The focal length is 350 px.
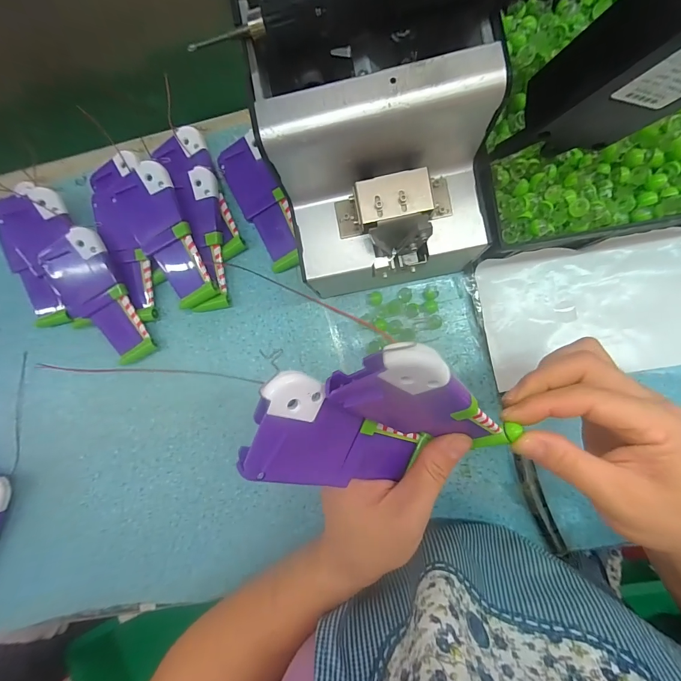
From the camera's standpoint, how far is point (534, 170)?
10.08 inches

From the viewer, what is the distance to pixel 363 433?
0.605 feet

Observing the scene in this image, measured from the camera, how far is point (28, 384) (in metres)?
0.345

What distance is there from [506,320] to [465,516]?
167mm

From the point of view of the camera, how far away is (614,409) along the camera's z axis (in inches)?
7.03

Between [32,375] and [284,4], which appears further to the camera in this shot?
[32,375]

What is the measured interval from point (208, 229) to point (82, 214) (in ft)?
0.429

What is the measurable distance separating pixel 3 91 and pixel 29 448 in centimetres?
91.7

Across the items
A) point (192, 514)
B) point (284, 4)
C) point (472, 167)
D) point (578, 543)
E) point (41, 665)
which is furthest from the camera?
point (41, 665)

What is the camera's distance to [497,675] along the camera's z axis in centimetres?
17.7

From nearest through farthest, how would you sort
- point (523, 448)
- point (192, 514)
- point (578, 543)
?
1. point (523, 448)
2. point (578, 543)
3. point (192, 514)

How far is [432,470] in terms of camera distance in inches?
7.78

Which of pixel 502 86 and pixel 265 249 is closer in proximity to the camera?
pixel 502 86

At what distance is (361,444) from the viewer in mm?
186

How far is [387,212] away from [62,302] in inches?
12.44

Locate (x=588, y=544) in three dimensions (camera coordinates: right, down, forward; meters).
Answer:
(0.202, 0.167, 0.286)

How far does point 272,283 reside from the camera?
0.318m

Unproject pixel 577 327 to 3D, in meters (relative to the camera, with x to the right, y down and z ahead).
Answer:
(0.197, -0.011, 0.293)

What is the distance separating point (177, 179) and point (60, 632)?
705mm

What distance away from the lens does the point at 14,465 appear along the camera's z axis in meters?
0.341

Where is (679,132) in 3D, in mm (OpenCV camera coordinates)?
(230, -141, 238)

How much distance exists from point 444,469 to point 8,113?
1164 mm

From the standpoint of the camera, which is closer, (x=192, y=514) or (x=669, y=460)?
(x=669, y=460)
